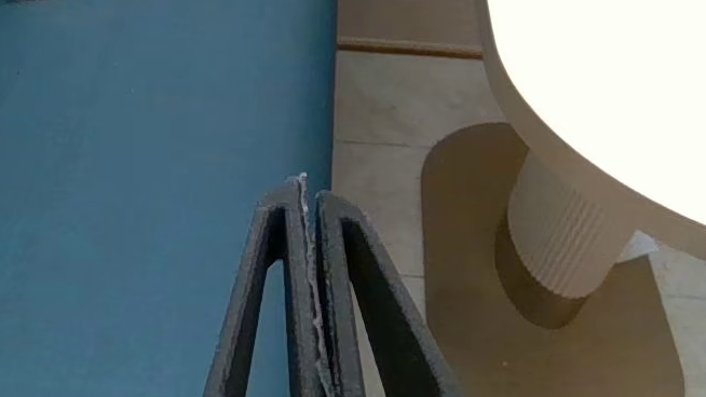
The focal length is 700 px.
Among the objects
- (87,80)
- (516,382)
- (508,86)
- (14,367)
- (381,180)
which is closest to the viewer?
(508,86)

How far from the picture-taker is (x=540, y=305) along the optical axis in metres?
1.13

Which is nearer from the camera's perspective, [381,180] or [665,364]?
[665,364]

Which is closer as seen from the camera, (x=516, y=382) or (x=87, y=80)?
(x=87, y=80)

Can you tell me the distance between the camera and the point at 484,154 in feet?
4.69

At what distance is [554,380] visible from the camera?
1.10 metres

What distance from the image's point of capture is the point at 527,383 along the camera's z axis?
1.09 metres

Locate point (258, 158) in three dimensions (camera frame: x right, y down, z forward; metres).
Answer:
(-0.106, -0.044, 0.775)

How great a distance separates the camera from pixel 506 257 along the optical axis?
119.7 centimetres

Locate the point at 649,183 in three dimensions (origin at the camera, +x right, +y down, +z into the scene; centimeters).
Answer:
(13.9, -0.6, 36.2)

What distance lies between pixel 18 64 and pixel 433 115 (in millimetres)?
890

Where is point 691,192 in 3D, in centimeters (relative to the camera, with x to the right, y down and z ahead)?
(15.8, -0.2, 36.3)

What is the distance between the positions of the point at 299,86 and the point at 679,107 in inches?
20.77

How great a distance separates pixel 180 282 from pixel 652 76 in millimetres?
422

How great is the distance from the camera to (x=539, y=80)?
1.352 feet

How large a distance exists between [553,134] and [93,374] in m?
0.42

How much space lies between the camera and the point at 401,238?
1.28 meters

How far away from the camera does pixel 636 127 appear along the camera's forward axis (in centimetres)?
39.3

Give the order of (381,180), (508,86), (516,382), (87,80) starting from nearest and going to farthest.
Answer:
(508,86) → (87,80) → (516,382) → (381,180)

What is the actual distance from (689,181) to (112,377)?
449mm

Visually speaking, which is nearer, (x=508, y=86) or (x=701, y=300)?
(x=508, y=86)

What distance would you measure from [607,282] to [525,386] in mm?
266

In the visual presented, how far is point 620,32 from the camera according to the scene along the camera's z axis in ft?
1.49
